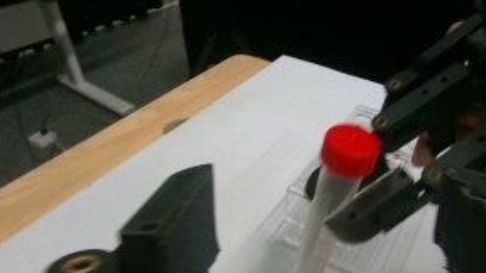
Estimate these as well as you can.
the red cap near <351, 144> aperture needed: 2 cm
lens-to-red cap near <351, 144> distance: 13 cm
